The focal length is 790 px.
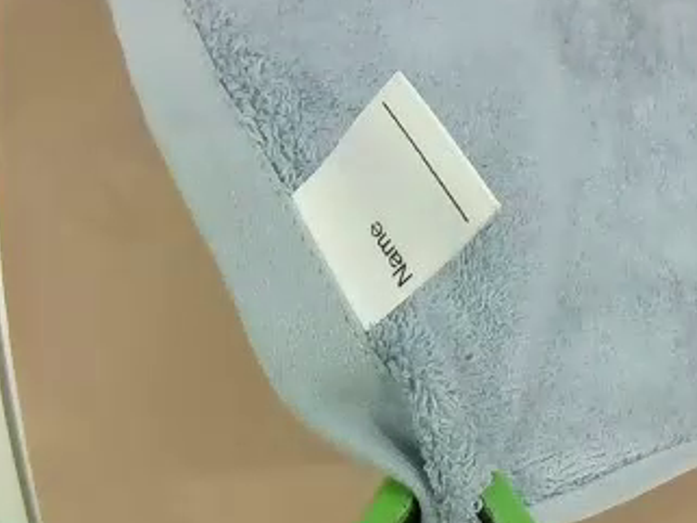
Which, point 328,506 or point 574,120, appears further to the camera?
point 328,506

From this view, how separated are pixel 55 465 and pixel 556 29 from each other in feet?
0.787

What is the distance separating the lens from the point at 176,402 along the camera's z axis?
0.898ft

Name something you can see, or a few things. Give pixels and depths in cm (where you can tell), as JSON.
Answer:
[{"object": "towel", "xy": [615, 40], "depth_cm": 25.5}, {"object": "white label tag", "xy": [396, 200]}]

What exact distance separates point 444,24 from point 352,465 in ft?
0.507

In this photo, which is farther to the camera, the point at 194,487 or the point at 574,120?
the point at 194,487

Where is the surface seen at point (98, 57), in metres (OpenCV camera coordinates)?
(-0.088, -0.071, 0.262)

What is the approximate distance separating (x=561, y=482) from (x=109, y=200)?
7.25 inches

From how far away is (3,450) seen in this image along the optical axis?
42.0 centimetres

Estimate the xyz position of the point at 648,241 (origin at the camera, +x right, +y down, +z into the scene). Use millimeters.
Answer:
(103, -7, 259)

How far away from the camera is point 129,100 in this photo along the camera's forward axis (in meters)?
0.263

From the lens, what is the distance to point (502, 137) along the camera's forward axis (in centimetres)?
24.9

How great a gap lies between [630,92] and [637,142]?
1.8 cm

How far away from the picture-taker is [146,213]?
0.267 meters

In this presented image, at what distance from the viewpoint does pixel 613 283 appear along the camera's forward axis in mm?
258

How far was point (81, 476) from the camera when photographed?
0.912 feet

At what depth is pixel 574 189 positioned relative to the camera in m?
0.256
